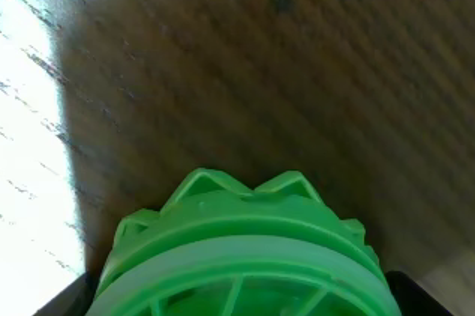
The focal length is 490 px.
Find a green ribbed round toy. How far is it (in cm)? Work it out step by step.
Position in the image: (246, 309)
Edges: (99, 283), (385, 283)
Size in pixels = 385 - 99 = 286 px
Actual size: about 4.4 cm
Depth = focal length * actual size / size in pixels = 490 * 4.4 / 286 = 7.5 cm
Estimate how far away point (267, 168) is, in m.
0.086
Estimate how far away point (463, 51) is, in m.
0.079
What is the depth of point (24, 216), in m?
0.088
